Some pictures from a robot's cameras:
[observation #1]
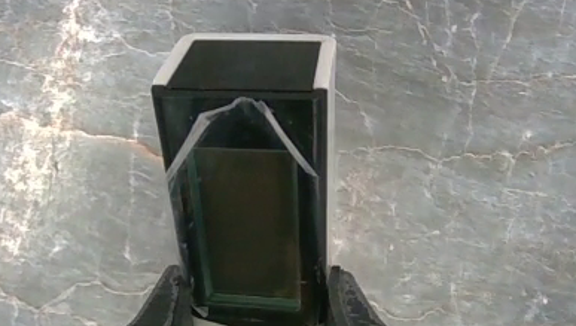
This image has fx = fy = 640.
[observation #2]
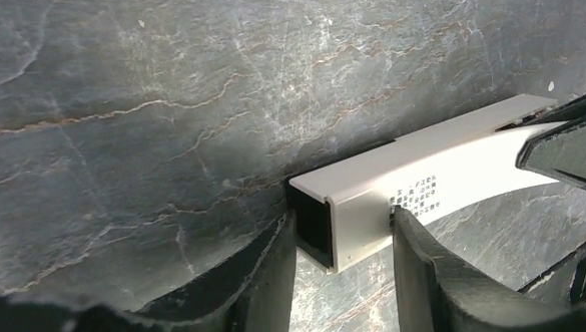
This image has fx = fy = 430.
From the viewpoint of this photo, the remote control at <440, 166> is 0.155 m away.
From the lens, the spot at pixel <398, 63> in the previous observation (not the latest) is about 0.193 m away.
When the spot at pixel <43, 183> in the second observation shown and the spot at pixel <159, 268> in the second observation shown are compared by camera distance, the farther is the spot at pixel <159, 268> in the second observation shown.
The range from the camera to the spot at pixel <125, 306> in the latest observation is 0.129 m.
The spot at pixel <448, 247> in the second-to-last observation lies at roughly 0.206 m from the camera.
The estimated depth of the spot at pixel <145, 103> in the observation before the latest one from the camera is 0.185 m.
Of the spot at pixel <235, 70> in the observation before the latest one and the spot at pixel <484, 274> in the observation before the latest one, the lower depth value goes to the spot at pixel <235, 70> in the observation before the latest one.
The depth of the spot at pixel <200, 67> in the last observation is 0.121 m.
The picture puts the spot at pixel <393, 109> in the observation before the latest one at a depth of 0.196 m.
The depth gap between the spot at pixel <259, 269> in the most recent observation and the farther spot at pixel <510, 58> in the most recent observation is 0.111 m.
